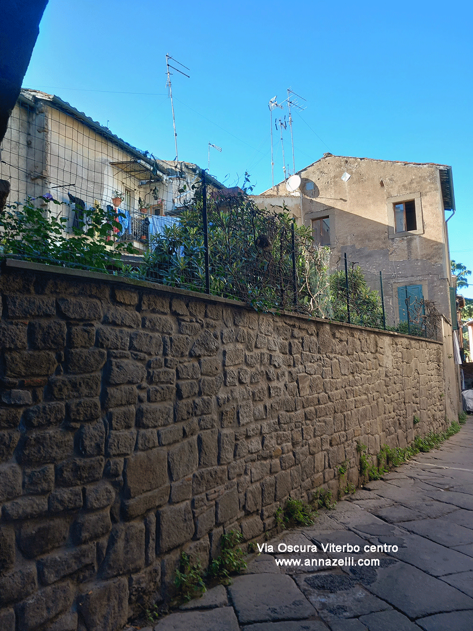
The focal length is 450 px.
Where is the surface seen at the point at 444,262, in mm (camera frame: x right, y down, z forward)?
(6418, -1621, 13766)

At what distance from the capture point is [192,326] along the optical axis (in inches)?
129

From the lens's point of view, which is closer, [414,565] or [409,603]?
[409,603]

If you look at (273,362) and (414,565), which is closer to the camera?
(414,565)

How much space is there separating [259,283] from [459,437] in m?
8.58

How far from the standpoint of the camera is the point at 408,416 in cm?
817

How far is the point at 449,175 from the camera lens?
46.9 ft

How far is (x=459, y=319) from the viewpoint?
2562 cm

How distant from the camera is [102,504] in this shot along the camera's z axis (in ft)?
8.09

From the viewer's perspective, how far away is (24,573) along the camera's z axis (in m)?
2.08

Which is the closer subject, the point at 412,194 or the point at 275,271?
the point at 275,271

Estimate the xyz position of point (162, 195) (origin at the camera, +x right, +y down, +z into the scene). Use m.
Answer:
(-0.62, -1.00, 3.74)

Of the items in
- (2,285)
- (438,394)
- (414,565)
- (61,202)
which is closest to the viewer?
(2,285)

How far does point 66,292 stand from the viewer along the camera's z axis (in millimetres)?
2396

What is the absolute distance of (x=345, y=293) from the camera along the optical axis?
255 inches

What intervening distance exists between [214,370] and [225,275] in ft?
3.34

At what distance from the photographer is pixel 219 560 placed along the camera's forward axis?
329 centimetres

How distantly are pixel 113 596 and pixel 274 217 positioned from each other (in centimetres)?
386

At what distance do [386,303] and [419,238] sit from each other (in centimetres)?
241

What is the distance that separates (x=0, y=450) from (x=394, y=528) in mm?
3730

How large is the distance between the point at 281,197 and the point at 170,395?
535 inches

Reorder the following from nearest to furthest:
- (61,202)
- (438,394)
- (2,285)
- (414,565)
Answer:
(2,285) < (61,202) < (414,565) < (438,394)

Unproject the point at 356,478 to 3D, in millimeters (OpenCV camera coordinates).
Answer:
(1543, 2086, 5715)
